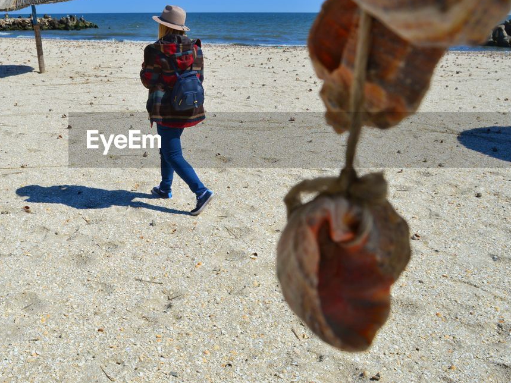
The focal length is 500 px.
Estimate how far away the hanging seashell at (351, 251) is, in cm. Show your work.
Opposite edges: (341, 176), (341, 350)
Physical size ~ 27.8 cm
Apparent size = 350 - 176 = 174 px
Depth = focal length * physical size / apparent size = 500 * 27.8 / 174 = 79.9 cm
